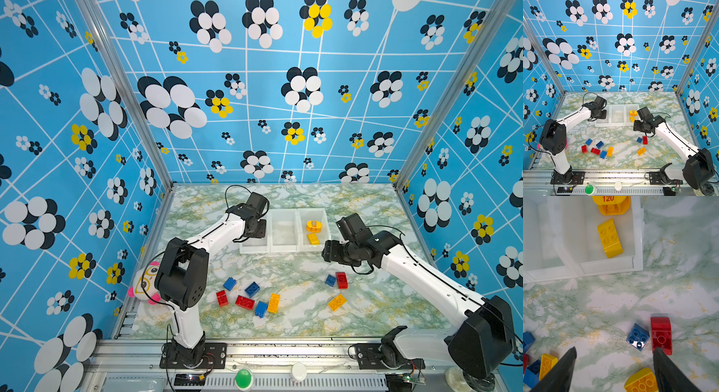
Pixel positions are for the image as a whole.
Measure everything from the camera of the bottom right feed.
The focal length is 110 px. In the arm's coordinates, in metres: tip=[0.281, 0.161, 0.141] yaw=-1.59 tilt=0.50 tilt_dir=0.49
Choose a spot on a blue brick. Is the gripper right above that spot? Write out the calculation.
Blue brick: pixel (638, 337)
Spot straight below the gripper: (629, 315)
Gap right in the image ≈ 0.019 m
Gap up in the image ≈ -0.032 m
Image right, in the arm's axes = (cos(yaw), sin(yaw)) = (cos(-1.59), sin(-1.59)) = (-0.019, -1.000)
Image up, in the arm's axes = (-sin(yaw), cos(yaw)) = (1.000, -0.019)
Move = gap right * image right + gap up * image up = 0.019 * (-0.019, -1.000) + (-0.032) * (1.000, -0.019) = (-0.032, -0.018) m
Target = tip + move = (0.281, 0.161) + (-0.032, -0.018) = (0.249, 0.143) m
Length of the move = sqrt((-0.032)^2 + (-0.018)^2) = 0.037 m
Lined up (within 0.02 m)? 0.037 >= 0.02, so no
